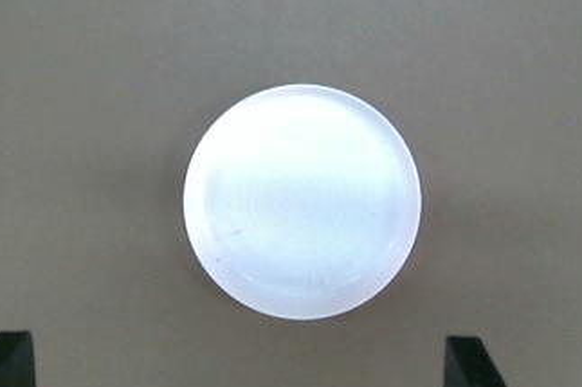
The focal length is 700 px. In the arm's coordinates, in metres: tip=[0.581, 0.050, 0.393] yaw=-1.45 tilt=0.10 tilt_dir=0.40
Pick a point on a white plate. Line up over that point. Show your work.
White plate: at (301, 186)
Where the gripper would land: (289, 168)
Gap right in the picture ≈ 0.009 m
Gap up in the picture ≈ -0.014 m
Picture right, in the arm's axes = (cos(yaw), sin(yaw)) = (cos(-1.45), sin(-1.45)) = (0.121, -0.993)
Picture up, in the arm's axes = (-sin(yaw), cos(yaw)) = (0.993, 0.121)
Move = gap right × picture right + gap up × picture up = 0.009 × (0.121, -0.993) + (-0.014) × (0.993, 0.121) = (-0.013, -0.011) m
Target = tip + move = (0.581, 0.050) + (-0.013, -0.011) = (0.568, 0.039) m
Length of the move = √((-0.013)² + (-0.011)²) = 0.017 m
Lined up before the move (within 0.02 m)? 0.017 < 0.02, so yes
